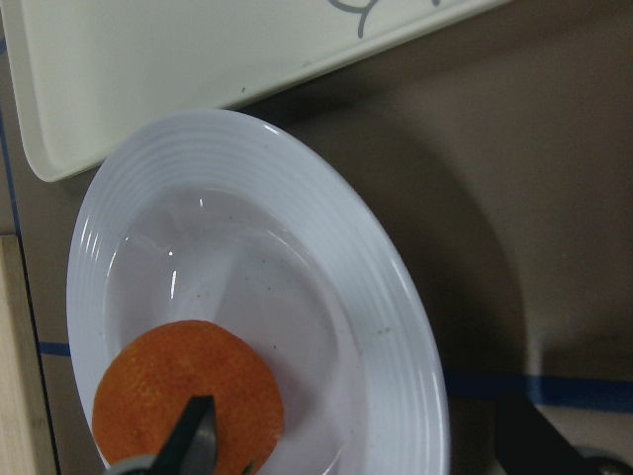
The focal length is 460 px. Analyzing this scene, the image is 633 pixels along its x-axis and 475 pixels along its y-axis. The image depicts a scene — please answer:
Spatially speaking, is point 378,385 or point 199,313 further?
point 199,313

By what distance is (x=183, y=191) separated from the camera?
0.668 ft

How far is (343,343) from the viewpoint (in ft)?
0.58

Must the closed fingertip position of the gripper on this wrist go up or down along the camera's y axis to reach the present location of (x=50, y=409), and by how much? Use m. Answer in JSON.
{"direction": "down", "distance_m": 0.081}

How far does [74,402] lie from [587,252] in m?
0.35

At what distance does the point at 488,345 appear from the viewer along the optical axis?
0.16 metres

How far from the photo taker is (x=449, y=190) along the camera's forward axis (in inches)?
6.30

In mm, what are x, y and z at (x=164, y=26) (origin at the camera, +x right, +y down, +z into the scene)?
(-79, -108, 235)

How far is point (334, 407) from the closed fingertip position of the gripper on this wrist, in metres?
0.03

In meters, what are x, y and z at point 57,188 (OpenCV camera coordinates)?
(-0.183, -0.034, 0.323)

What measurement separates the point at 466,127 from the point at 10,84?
0.36 m

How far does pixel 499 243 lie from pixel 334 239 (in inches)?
2.15

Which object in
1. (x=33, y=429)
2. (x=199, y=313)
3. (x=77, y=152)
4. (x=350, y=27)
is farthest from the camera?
(x=33, y=429)

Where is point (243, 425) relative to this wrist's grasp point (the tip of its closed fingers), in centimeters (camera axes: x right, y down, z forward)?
(-3.9, 1.1, 0.8)

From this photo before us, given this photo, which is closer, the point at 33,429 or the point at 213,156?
the point at 213,156

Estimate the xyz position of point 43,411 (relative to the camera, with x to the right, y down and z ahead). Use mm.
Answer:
(-223, 141, 371)

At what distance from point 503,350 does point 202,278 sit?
143 mm

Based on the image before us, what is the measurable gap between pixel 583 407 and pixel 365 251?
83mm

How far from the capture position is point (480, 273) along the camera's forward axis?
0.515 ft

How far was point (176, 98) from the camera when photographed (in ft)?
0.77

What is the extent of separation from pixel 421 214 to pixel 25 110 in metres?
0.29

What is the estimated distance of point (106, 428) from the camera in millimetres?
172

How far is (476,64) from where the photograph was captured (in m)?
0.15

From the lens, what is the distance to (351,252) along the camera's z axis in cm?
14.9

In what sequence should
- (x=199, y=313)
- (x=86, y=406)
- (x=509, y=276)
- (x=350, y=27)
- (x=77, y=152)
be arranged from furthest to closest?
(x=77, y=152)
(x=86, y=406)
(x=199, y=313)
(x=350, y=27)
(x=509, y=276)

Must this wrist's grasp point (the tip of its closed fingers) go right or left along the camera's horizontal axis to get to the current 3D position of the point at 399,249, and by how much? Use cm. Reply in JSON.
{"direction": "right", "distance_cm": 1.9}
